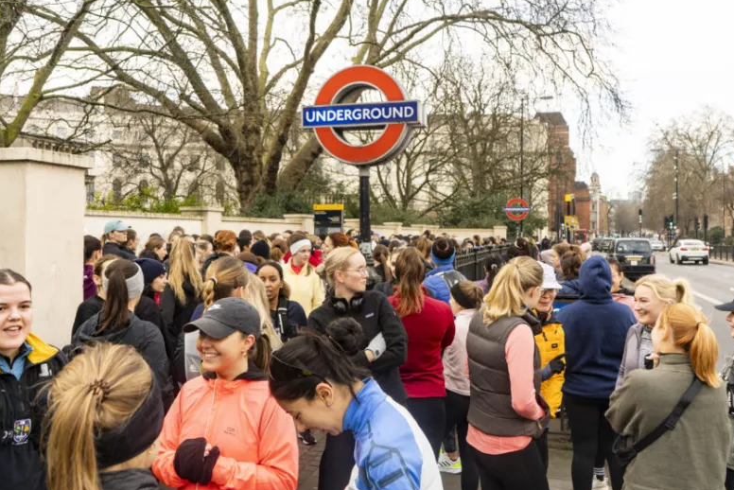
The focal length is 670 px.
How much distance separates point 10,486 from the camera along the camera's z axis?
2.72 metres

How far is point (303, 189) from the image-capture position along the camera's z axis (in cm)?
2384

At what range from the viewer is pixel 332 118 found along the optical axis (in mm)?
5568

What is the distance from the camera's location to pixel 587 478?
438cm

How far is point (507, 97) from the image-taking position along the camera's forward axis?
2835 centimetres

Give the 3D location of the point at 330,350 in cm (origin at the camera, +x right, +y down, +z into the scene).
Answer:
(-11, 31, 199)

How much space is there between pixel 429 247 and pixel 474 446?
15.5ft

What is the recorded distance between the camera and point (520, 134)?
109 feet

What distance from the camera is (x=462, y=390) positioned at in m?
5.04

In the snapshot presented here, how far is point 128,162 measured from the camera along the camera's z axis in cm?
1830

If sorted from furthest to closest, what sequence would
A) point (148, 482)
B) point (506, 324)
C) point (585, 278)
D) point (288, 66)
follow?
point (288, 66)
point (585, 278)
point (506, 324)
point (148, 482)

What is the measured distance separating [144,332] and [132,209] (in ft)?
45.1

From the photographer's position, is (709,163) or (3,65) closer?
(3,65)

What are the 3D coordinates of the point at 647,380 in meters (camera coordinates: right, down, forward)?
(1.24, 0.60, 2.99)

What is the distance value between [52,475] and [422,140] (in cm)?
3428

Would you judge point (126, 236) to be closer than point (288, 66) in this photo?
Yes

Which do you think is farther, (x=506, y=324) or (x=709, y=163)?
(x=709, y=163)

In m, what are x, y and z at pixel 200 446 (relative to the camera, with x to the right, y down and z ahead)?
(-0.60, 0.73, 2.47)

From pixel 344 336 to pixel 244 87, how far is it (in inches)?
645

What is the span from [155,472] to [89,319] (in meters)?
1.64

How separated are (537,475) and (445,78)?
14270mm

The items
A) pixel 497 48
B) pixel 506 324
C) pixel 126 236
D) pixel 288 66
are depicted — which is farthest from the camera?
pixel 288 66

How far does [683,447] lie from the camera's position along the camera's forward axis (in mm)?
2956
